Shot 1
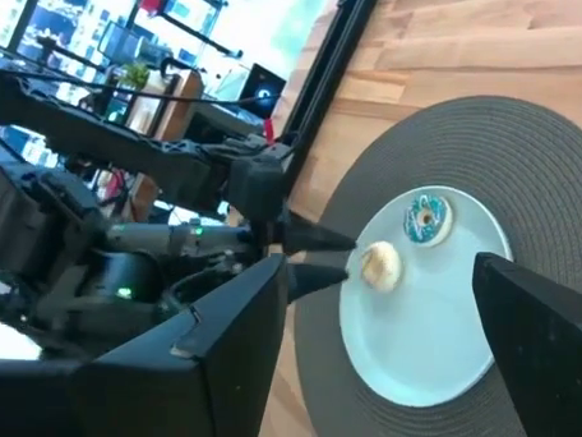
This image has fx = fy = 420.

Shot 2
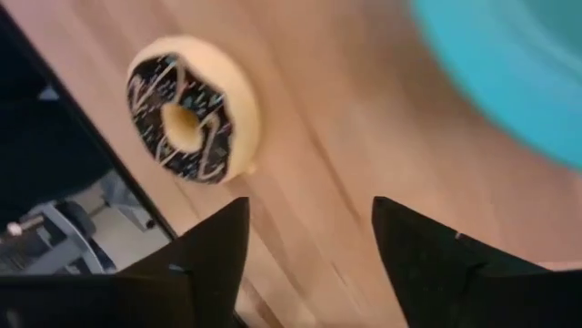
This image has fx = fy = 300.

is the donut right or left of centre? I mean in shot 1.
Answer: right
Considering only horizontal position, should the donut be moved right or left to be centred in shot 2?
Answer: right
